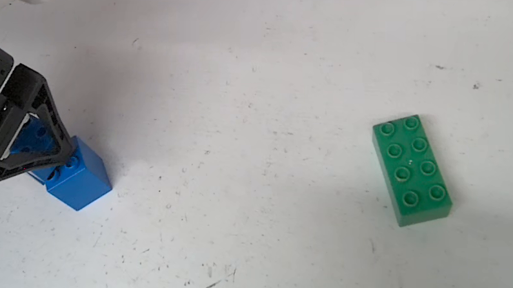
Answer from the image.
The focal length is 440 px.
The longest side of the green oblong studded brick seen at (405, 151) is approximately 2.6 inches.
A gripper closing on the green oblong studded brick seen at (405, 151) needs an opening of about 1.3 inches.
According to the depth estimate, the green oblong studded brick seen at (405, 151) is 11.3 inches from the camera.
